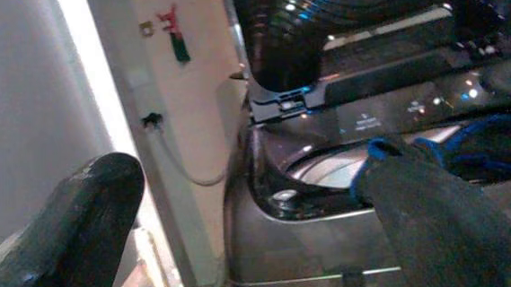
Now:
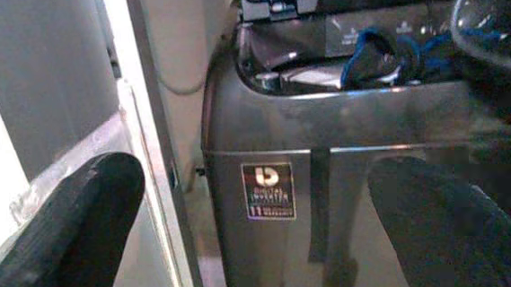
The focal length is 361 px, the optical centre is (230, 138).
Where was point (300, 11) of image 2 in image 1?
[309, 105]
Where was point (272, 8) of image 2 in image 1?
[281, 107]
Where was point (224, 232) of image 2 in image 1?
out of view
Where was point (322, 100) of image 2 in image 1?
[346, 220]
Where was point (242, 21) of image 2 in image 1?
[254, 122]
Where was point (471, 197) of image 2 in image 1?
on the gripper
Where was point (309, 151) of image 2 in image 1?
[340, 275]
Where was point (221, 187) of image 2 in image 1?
out of view
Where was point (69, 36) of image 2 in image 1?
hidden
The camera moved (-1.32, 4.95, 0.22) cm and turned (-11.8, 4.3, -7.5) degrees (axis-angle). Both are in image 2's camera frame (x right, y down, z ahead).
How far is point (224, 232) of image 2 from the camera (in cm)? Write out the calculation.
In image 1: out of view, so can't triangulate
Depth by eye ≈ 38.8 cm
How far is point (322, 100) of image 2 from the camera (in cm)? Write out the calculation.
In image 1: (346, 220)
Lens distortion: small
With the camera's turn undone = (346, 220) rotated by (11.8, -4.3, 7.5) degrees = (308, 156)
Shift in y = 156 - 100 = 56 px
Pixels from centre = 156 - 138 = 18 px
Depth = (focal length * move down - pixels from centre * move ahead) / shift = (361 * 4.95 - 18 * 0.22) / 56 = (1786.95 - 3.96) / 56 = 1782.99 / 56 = 31.8 cm
